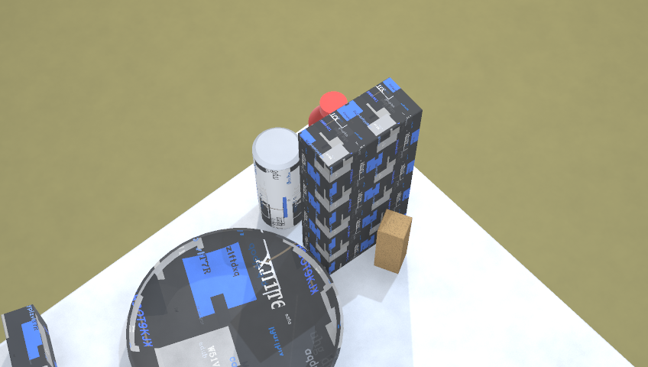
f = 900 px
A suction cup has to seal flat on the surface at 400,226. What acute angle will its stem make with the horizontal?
90°.

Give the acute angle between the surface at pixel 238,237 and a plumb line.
42°.

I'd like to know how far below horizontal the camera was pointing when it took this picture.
59°.

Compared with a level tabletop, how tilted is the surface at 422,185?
0°.

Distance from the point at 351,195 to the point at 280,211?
5 inches.

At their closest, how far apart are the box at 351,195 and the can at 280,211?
1 inch.

